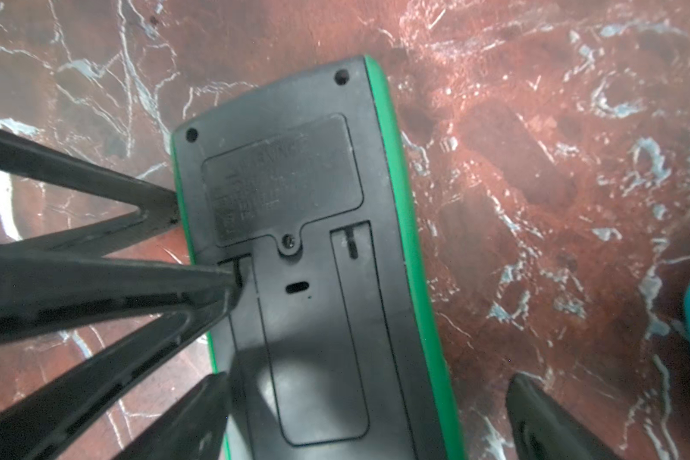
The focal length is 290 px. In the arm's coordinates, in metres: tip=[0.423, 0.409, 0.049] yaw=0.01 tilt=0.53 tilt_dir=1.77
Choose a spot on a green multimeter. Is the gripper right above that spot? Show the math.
Green multimeter: pixel (315, 236)
Spot straight below the gripper: (365, 388)
Gap right in the picture ≈ -0.017 m
Gap up in the picture ≈ 0.046 m
Picture right, in the arm's axes = (cos(yaw), sin(yaw)) = (cos(0.01), sin(0.01)) = (1.000, 0.010)
Picture up, in the arm's axes = (-sin(yaw), cos(yaw)) = (-0.010, 1.000)
Move = gap right × picture right + gap up × picture up = -0.017 × (1.000, 0.010) + 0.046 × (-0.010, 1.000) = (-0.017, 0.046) m
New position = tip + move = (0.423, 0.409) + (-0.017, 0.046) = (0.406, 0.455) m
Distance to move = √((-0.017)² + 0.046²) = 0.049 m
Lined up (within 0.02 m)? 0.049 ≥ 0.02, so no
